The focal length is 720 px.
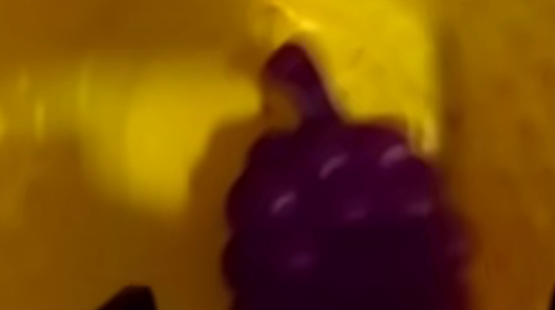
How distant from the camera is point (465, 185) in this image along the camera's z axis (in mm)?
230

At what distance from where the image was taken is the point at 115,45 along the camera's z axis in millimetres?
231

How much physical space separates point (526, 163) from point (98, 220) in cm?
13.9

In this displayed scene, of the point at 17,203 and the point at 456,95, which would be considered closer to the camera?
the point at 17,203

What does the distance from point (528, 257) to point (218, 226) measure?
3.92 inches

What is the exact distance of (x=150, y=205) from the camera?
23.5 centimetres

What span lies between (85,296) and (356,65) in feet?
0.39

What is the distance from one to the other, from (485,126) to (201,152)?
0.09m

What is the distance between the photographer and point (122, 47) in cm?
23.2

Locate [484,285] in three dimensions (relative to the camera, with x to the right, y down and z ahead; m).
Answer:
(0.067, 0.042, 0.223)

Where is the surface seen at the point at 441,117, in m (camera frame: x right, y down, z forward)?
(0.055, -0.013, 0.234)

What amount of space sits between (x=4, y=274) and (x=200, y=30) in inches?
3.94

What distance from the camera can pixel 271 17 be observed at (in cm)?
23.3

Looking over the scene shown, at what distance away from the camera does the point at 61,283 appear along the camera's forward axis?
224 mm

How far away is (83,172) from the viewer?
233 millimetres

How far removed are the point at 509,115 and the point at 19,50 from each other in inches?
5.88

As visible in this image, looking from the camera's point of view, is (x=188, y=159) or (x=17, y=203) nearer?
(x=17, y=203)

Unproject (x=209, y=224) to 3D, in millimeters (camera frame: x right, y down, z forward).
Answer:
(-23, 23, 235)

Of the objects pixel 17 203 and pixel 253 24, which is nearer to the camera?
pixel 17 203

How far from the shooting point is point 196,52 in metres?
0.23

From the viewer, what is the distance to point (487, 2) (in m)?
0.21
